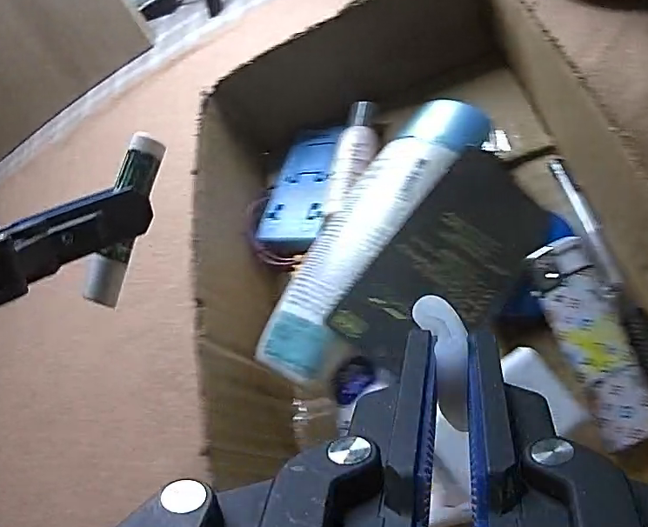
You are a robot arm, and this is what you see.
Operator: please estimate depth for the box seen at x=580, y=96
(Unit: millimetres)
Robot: Roughly 179mm.
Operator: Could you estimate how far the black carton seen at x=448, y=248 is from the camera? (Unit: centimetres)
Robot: Roughly 20.4cm.
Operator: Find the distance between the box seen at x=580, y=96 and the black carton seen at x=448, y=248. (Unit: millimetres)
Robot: Roughly 79mm.
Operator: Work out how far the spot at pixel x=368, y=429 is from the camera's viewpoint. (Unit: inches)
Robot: Roughly 3.6in.
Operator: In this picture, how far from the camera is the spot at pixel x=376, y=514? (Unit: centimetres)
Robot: Roughly 7.2cm.
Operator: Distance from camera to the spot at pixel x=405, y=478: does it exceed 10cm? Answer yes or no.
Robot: No.
